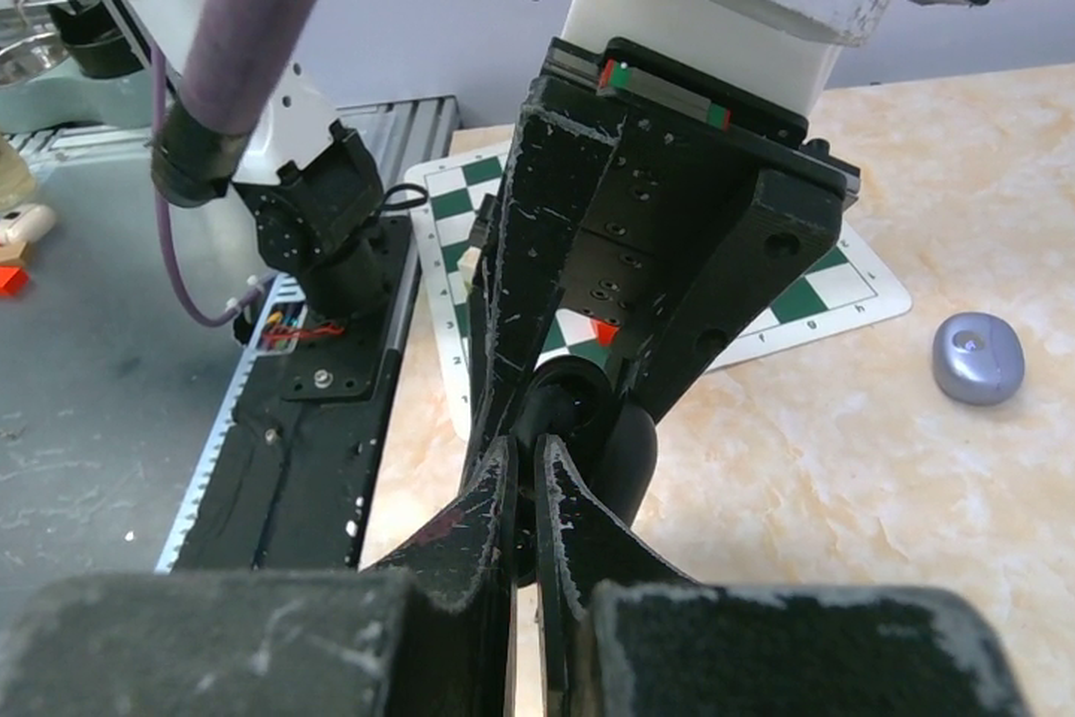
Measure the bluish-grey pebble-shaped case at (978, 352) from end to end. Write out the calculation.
Actual span ≈ 6.0 cm
Opposite edges: (978, 312), (978, 405)
Apparent span = 405 - 312 = 93 px
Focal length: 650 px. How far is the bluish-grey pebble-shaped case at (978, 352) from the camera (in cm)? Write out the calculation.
Distance from the camera = focal length · actual span / apparent span = 650 · 6.0 / 93 = 41.9 cm
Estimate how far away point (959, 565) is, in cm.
34.3
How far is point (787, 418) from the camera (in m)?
0.41
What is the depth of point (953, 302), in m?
0.45
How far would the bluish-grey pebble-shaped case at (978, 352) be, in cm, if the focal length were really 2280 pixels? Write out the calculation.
Distance from the camera = focal length · actual span / apparent span = 2280 · 6.0 / 93 = 147.1 cm
